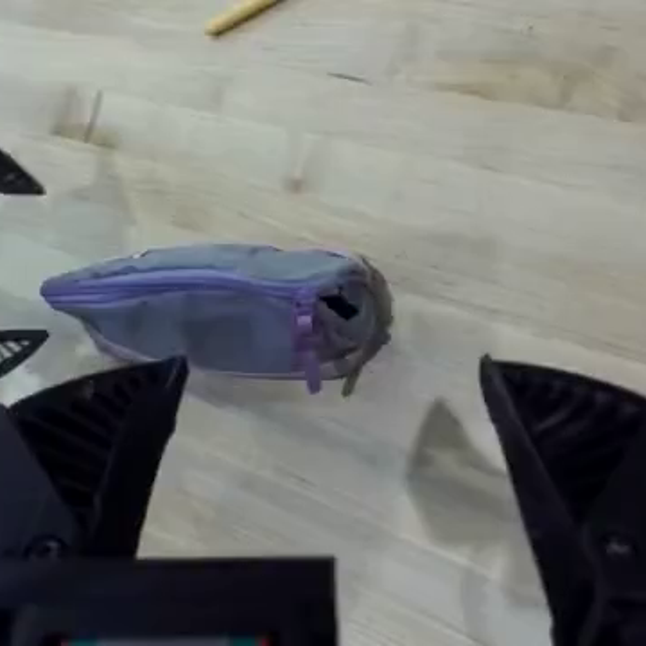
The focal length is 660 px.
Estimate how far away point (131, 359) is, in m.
0.48
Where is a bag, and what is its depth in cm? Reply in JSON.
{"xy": [270, 313], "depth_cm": 37.9}
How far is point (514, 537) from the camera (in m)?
0.38
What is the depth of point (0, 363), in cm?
39.9
